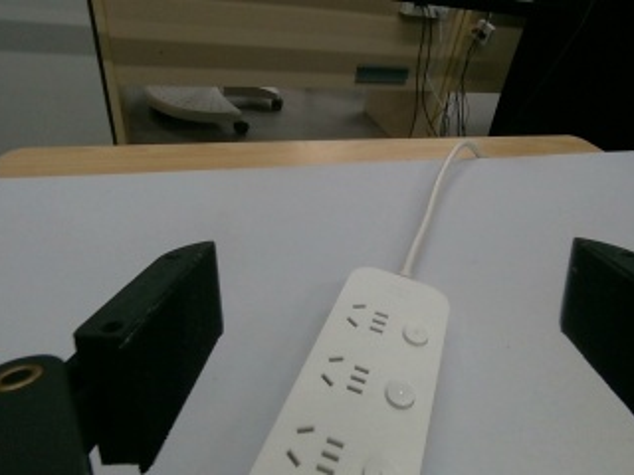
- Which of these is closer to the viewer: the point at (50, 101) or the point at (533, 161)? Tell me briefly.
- The point at (533, 161), by the look of it.
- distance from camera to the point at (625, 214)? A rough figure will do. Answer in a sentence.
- It's roughly 452mm from the lens.
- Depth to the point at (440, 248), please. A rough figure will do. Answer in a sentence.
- It's 365mm away.
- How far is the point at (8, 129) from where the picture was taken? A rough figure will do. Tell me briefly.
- Somewhere near 1252mm.
